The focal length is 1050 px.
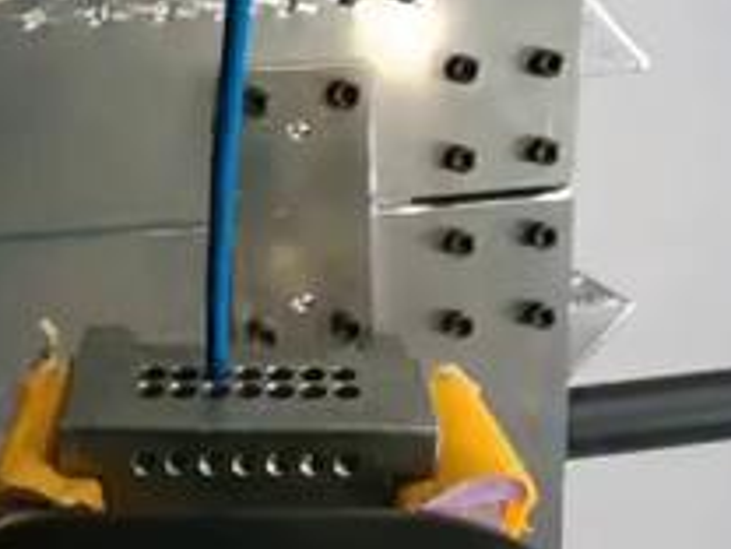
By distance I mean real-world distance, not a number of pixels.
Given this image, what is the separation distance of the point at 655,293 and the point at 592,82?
0.094 meters

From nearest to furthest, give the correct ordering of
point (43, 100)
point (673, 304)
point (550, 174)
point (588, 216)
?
1. point (43, 100)
2. point (550, 174)
3. point (588, 216)
4. point (673, 304)

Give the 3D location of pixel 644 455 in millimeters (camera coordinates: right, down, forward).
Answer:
(114, 74, 457)

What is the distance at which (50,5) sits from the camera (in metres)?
0.320

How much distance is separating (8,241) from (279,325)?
0.096m

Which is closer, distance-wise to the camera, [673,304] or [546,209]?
[546,209]

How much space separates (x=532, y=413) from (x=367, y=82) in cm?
14.0

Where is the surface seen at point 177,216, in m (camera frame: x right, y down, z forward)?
(-0.063, -0.019, 0.350)

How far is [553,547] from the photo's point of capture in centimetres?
42.1

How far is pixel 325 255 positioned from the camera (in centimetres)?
36.2

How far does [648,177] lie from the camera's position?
0.418 metres

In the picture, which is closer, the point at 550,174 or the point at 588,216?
the point at 550,174

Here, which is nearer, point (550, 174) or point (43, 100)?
point (43, 100)

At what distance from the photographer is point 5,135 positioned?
1.073ft

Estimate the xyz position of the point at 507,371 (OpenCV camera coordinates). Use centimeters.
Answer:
(5.1, 3.5, 39.7)

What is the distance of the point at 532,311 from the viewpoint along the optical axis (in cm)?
39.1

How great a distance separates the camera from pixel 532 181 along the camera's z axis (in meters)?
0.380

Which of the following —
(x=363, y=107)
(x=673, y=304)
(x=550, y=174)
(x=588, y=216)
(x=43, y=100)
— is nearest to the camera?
(x=43, y=100)

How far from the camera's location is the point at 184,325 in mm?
361

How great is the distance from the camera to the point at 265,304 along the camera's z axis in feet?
1.187

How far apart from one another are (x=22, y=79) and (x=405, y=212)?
0.449ft

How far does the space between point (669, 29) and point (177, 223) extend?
19.3cm

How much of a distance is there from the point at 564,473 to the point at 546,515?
0.018 meters
